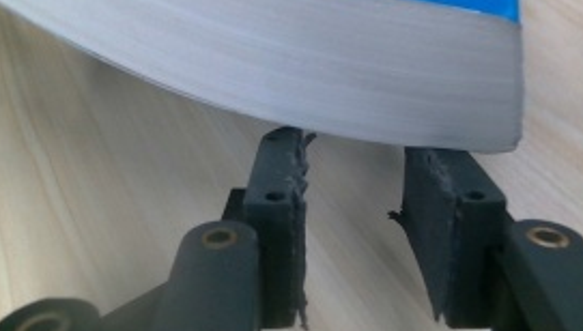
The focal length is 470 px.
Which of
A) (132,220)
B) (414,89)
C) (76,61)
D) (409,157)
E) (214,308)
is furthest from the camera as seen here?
(76,61)

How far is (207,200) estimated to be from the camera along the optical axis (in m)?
0.157

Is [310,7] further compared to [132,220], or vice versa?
[132,220]

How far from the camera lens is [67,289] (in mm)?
153

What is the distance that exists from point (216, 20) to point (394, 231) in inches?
3.34

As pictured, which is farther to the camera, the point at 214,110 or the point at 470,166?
the point at 214,110

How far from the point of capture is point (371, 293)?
13.0 centimetres

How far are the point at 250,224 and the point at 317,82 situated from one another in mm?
27

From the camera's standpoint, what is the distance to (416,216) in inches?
3.88

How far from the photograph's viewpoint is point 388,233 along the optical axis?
137 mm

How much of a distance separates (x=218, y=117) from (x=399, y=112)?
100mm

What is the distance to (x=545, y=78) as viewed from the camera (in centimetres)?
14.8

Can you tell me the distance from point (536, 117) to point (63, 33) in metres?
0.132

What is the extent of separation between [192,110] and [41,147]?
0.205 feet

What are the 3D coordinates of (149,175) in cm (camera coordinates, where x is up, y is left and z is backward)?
(-0.3, 5.0, -16.8)

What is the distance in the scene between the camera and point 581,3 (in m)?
0.159

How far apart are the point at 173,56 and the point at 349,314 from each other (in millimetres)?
84

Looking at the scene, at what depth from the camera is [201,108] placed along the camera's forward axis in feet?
0.582

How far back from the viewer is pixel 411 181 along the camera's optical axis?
102 mm

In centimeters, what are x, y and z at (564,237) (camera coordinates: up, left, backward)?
(-1.1, -4.1, -6.8)

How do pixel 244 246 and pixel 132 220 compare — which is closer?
pixel 244 246

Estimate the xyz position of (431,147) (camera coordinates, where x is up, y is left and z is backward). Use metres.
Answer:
(0.004, -0.027, -0.090)

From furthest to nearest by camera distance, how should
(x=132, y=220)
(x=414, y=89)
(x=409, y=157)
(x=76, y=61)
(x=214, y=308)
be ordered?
(x=76, y=61)
(x=132, y=220)
(x=409, y=157)
(x=414, y=89)
(x=214, y=308)
